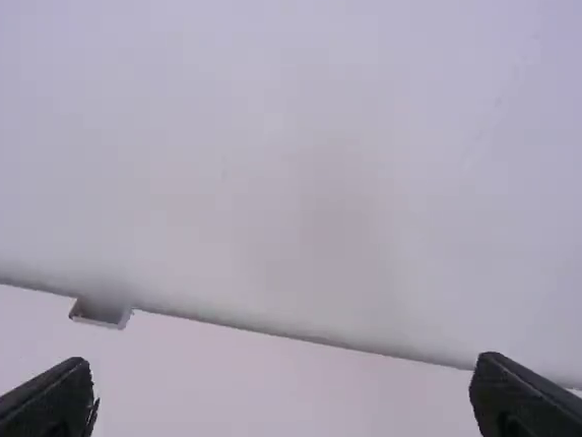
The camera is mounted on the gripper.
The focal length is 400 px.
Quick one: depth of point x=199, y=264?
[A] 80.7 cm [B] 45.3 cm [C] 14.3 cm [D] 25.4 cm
B
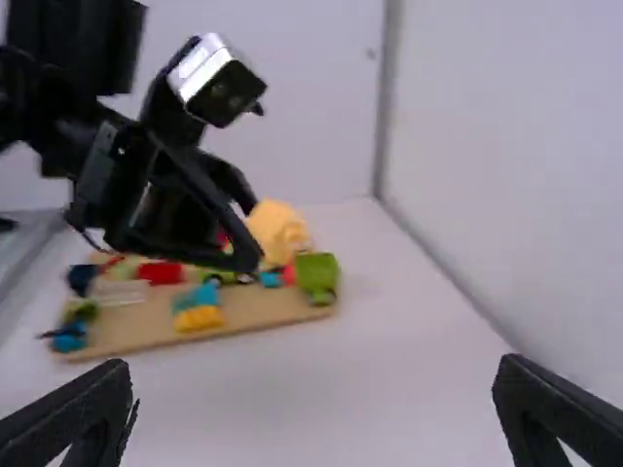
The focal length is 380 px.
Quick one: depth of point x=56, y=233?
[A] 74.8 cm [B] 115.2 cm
A
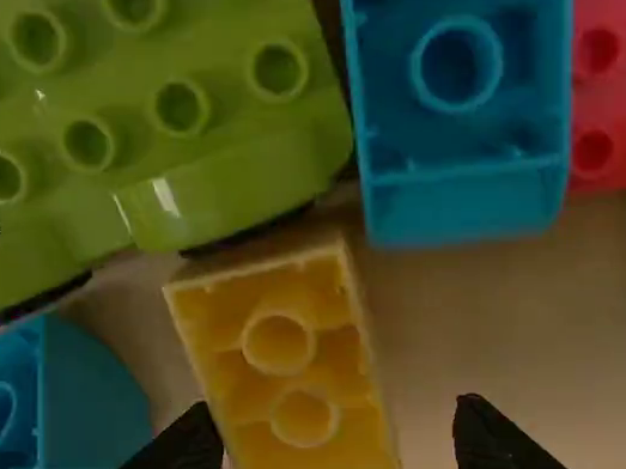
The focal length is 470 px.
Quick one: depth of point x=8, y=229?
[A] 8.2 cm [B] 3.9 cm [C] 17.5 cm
A
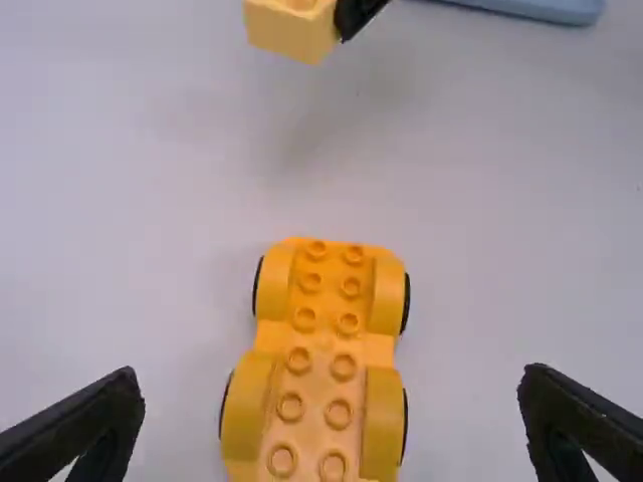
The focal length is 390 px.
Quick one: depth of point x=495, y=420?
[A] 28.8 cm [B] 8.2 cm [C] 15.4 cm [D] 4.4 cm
C
